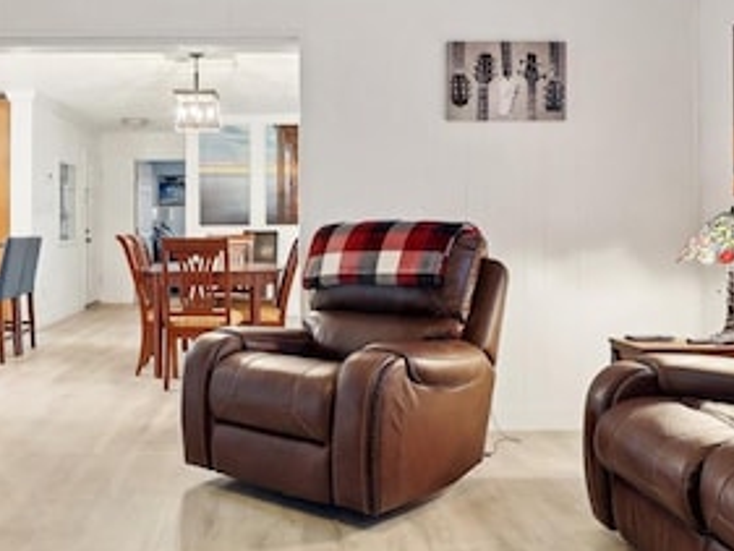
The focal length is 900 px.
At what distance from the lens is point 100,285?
11257 mm

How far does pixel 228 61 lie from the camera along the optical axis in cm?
708

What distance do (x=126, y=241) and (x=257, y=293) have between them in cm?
103

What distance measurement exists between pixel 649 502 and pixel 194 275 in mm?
3634

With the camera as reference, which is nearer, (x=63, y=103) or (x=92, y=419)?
(x=92, y=419)

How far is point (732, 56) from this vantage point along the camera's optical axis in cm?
429

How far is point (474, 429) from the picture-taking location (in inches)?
135

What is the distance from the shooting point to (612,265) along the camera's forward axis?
4.66 m

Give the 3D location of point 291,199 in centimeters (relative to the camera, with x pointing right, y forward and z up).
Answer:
(-86, 980, 84)

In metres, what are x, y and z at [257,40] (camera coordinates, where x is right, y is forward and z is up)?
(-0.56, 4.44, 1.19)

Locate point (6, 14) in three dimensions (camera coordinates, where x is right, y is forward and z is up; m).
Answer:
(-1.81, 4.30, 1.31)

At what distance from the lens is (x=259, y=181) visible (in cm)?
980

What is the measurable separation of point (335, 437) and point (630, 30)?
2.78 m

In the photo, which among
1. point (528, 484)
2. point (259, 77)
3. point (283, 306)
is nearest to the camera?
point (528, 484)

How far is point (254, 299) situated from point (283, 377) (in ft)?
8.71

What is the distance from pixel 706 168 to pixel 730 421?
2385 mm

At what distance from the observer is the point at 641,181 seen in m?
4.66

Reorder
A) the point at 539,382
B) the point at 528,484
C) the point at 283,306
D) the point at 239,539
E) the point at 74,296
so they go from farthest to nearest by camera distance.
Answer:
the point at 74,296 → the point at 283,306 → the point at 539,382 → the point at 528,484 → the point at 239,539

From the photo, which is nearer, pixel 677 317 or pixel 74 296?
pixel 677 317

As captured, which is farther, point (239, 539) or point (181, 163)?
point (181, 163)

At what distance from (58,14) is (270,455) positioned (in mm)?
2542

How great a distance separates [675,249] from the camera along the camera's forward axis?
4.69 metres

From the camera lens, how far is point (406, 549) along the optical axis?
9.47ft
